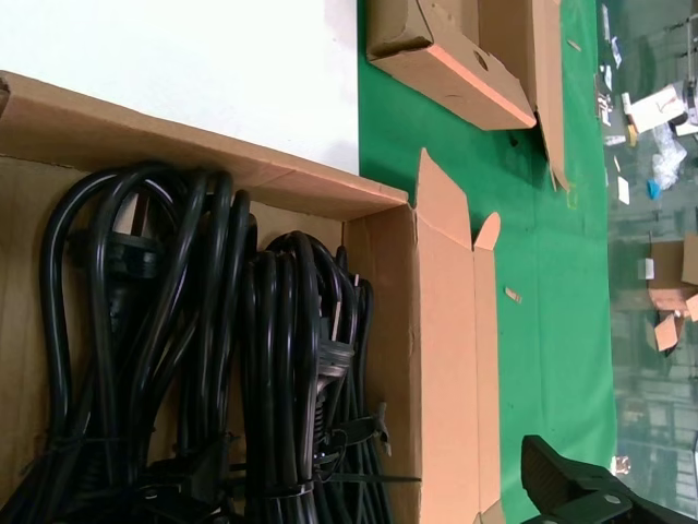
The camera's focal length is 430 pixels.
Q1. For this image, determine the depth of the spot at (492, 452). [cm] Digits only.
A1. 39.8

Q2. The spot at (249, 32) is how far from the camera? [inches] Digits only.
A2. 9.0

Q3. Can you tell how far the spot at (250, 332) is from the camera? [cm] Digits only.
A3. 15.4

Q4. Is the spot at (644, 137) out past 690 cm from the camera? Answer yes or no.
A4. no

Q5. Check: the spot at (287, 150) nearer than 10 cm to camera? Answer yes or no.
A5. no

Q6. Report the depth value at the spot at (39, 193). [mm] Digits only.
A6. 156

